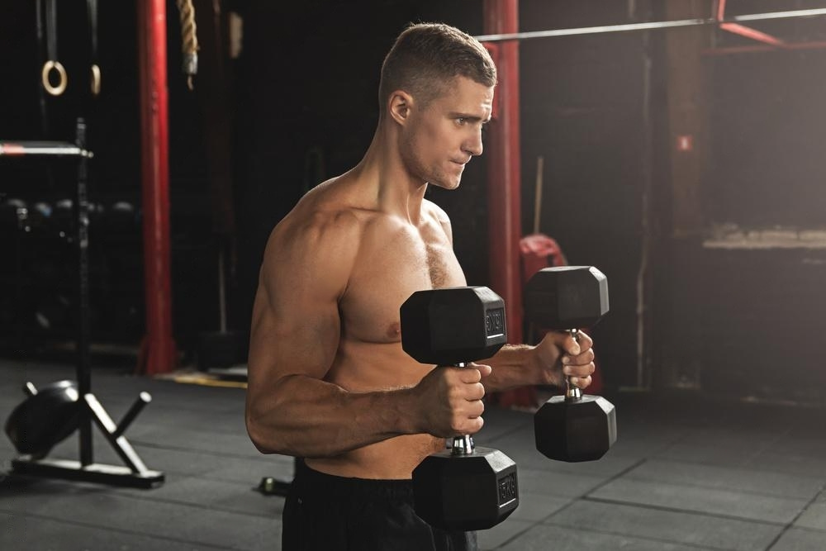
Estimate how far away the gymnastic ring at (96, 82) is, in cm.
488.3
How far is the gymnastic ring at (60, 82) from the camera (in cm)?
446.1
